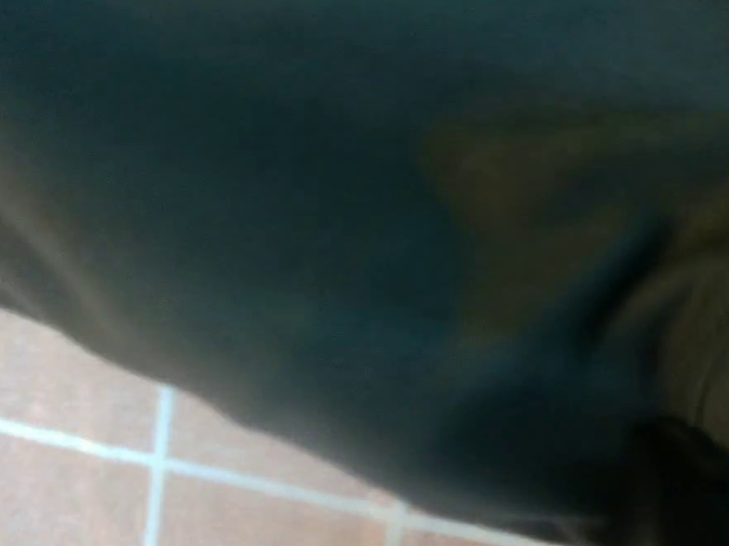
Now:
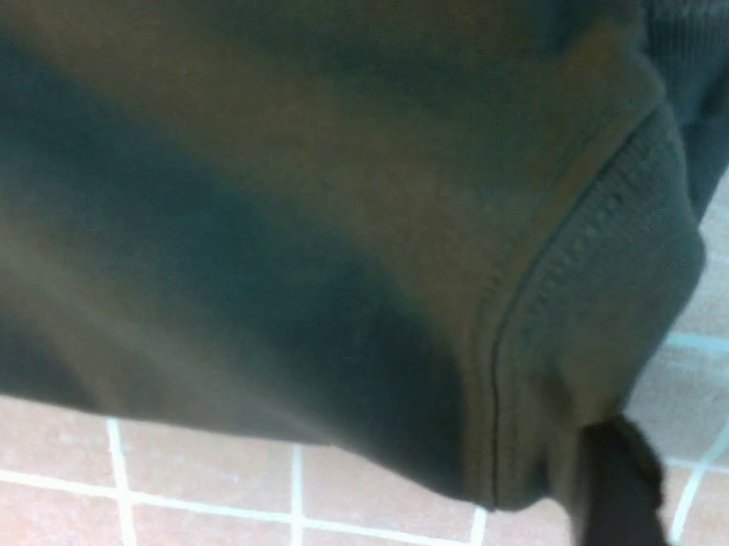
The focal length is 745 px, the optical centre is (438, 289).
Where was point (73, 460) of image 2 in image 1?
out of view
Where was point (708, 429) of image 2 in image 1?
out of view
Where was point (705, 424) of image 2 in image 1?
out of view
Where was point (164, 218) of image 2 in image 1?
out of view
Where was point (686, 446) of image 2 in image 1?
out of view
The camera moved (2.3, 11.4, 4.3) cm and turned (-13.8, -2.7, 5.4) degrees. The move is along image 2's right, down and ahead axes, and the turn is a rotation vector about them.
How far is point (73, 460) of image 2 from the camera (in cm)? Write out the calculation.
In image 1: out of view, so can't triangulate
Depth by eye: about 19.6 cm
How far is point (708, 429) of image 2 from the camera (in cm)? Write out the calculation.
In image 1: out of view, so can't triangulate
Depth by eye: about 16.6 cm
